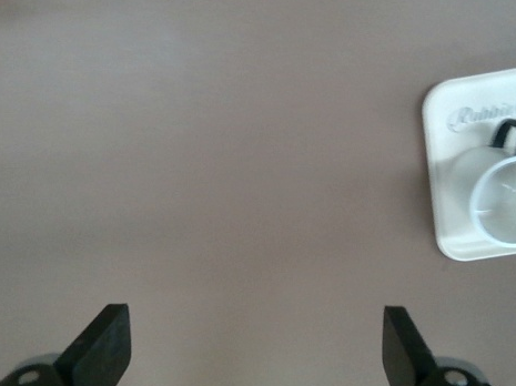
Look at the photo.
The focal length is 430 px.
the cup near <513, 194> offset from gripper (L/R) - 11.1 inches to the right
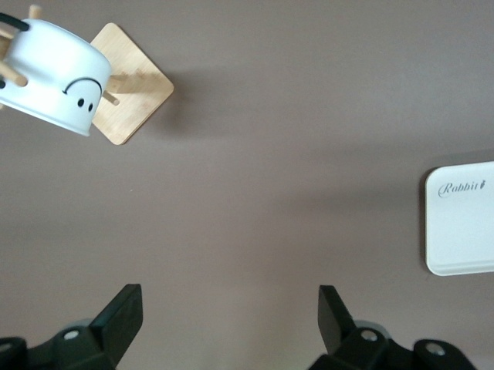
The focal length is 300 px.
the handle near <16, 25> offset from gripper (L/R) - 7.8 inches to the left
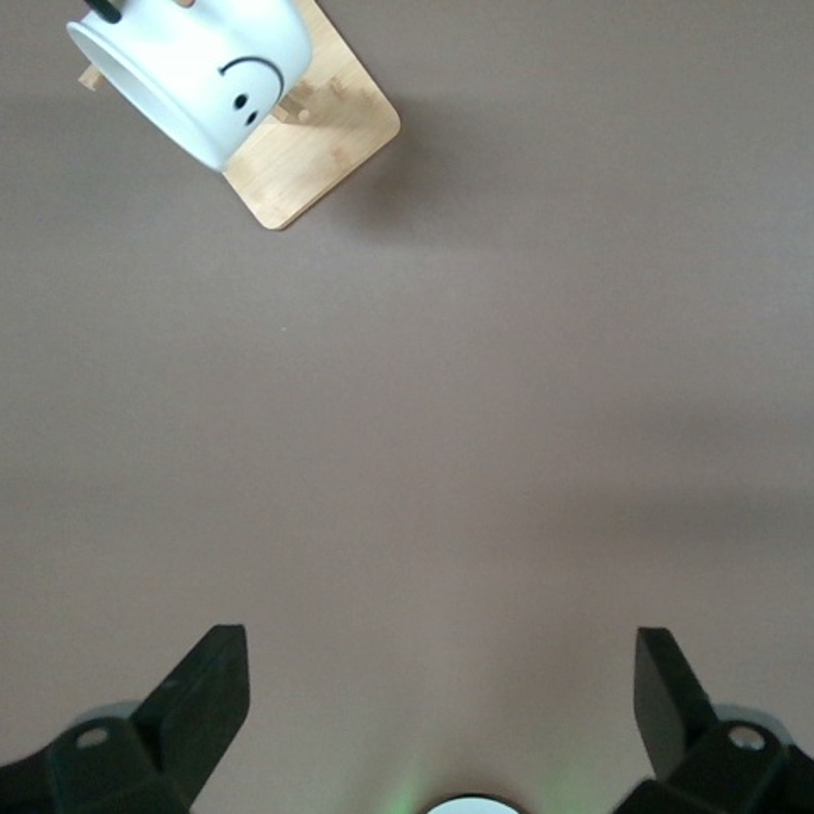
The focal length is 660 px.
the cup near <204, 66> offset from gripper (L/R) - 5.1 inches to the left
